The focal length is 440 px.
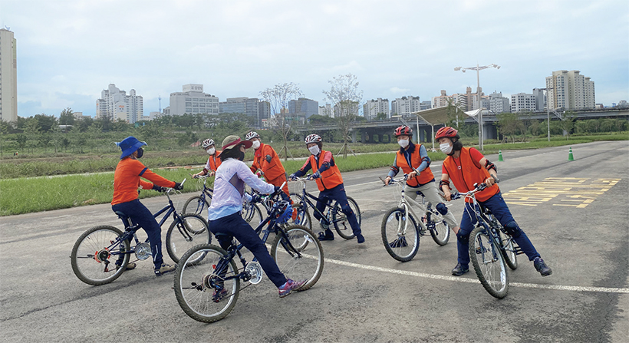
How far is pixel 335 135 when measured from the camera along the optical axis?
213ft

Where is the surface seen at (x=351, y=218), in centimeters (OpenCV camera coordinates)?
(63, 79, 754)

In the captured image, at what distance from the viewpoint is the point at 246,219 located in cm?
874

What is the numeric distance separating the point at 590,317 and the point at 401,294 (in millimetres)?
1838

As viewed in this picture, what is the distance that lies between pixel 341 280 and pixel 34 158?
137 ft

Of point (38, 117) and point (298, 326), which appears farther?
point (38, 117)

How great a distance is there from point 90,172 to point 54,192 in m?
13.7

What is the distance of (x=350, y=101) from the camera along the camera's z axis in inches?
1232

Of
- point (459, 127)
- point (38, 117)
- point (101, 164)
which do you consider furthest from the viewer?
point (38, 117)

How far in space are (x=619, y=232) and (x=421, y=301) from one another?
5220mm

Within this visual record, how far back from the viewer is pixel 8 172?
25516mm

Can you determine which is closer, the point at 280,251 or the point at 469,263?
the point at 280,251

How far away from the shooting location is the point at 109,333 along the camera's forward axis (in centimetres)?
421

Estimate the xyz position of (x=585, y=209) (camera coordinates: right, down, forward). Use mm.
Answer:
(6217, 879, 10180)

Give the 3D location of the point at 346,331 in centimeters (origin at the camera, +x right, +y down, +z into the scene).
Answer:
(29, 147, 409)

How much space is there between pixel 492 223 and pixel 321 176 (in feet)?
10.1

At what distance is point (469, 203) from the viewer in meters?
5.29

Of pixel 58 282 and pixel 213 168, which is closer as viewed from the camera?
pixel 58 282

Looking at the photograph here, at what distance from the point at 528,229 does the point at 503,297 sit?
12.9 feet

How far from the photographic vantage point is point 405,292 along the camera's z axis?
201 inches

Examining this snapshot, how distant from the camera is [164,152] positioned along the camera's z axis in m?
50.5

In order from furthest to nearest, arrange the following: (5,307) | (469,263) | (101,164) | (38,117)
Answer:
(38,117)
(101,164)
(469,263)
(5,307)

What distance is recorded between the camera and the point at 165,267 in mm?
6008
